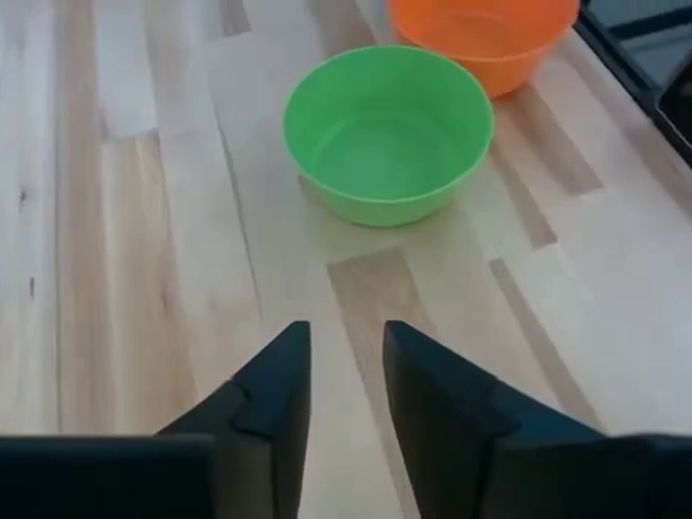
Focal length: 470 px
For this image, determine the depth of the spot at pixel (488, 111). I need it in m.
0.269
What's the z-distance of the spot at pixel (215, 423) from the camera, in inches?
2.4
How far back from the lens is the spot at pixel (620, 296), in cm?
26.6
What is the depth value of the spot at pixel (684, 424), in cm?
23.5
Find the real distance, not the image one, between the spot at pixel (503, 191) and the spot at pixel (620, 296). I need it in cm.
8.8
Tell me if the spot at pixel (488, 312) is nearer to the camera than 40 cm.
yes
